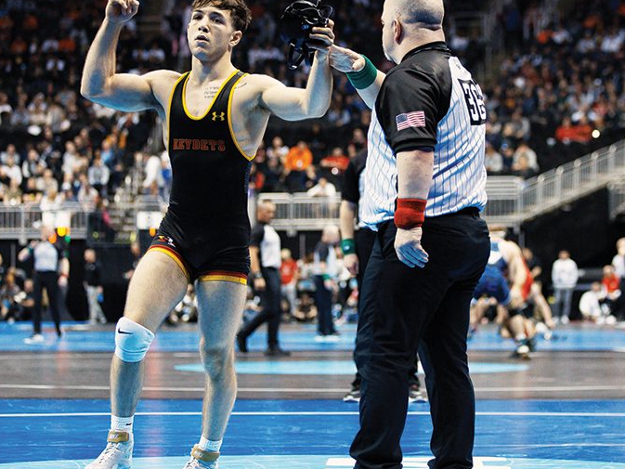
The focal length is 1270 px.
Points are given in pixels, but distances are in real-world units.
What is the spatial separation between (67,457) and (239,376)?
584 cm

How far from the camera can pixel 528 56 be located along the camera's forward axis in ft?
115

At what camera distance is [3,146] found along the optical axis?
29.9 meters

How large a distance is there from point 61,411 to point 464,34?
30879 mm

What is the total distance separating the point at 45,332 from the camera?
22.1 m

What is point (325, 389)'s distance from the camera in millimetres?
11080

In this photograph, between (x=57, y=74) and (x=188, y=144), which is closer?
(x=188, y=144)

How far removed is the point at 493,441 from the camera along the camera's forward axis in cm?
767

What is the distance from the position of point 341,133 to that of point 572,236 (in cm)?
601

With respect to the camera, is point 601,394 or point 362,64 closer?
point 362,64

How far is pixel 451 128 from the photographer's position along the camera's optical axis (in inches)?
212

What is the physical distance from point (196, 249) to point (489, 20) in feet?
110

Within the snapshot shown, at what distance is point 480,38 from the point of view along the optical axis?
38.2 meters

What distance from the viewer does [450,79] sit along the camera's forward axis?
17.6ft

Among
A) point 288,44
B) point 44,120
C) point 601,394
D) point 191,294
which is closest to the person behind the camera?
point 288,44

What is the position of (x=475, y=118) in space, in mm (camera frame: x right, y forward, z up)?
(710, 5518, 504)

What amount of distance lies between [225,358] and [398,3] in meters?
1.91

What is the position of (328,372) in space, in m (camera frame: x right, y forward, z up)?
(0.16, 13.03, -1.42)

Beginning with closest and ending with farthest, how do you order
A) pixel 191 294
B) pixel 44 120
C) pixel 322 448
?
pixel 322 448
pixel 191 294
pixel 44 120

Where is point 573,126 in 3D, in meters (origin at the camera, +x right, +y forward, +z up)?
(6.32, 30.78, 2.61)

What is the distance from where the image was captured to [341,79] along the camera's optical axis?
3376 centimetres

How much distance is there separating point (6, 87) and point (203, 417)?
28.8 metres

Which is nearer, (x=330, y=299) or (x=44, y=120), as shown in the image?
(x=330, y=299)
